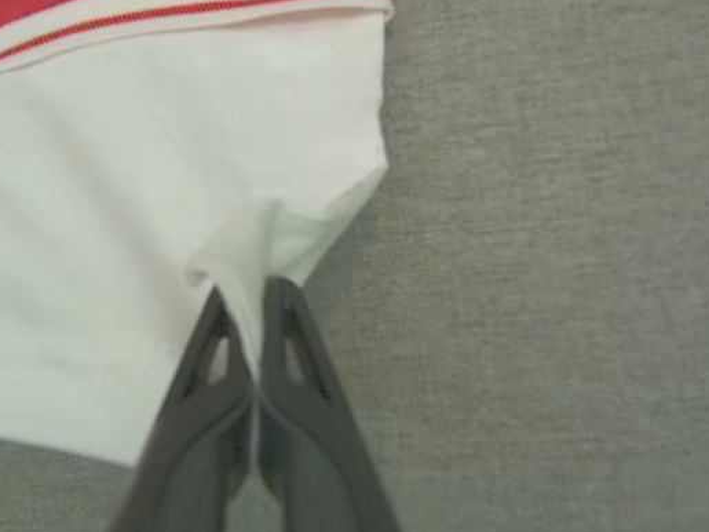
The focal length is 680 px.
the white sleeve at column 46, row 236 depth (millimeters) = 161
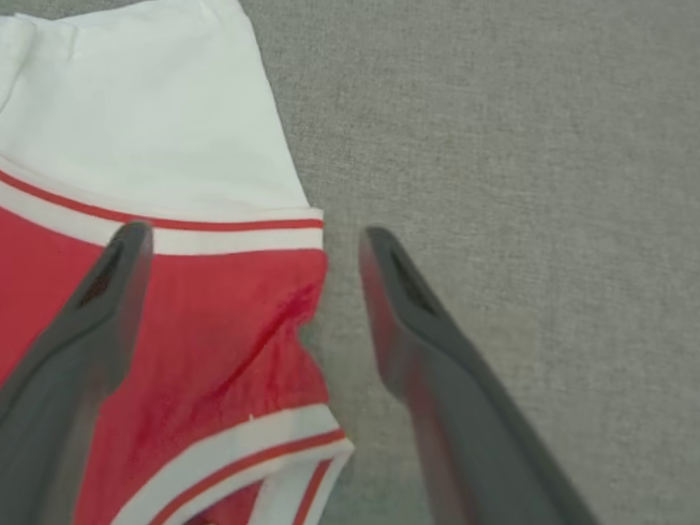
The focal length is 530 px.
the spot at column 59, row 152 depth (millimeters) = 183
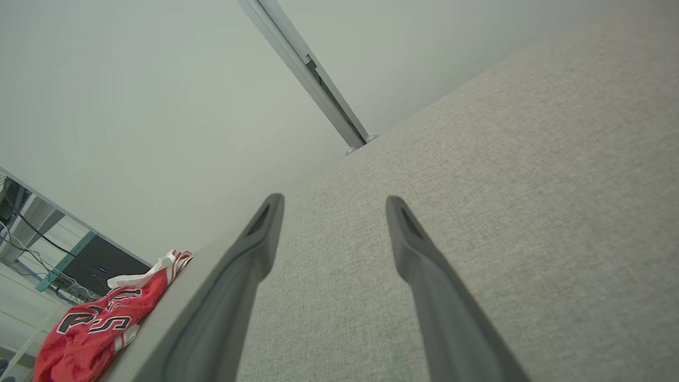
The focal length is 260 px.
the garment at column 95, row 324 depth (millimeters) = 393
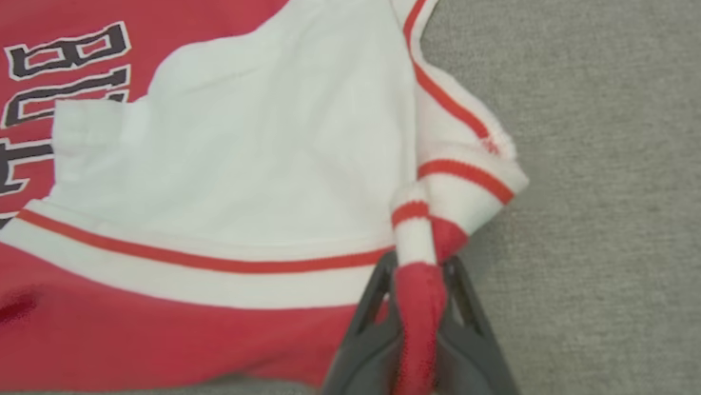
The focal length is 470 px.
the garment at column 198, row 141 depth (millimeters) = 173
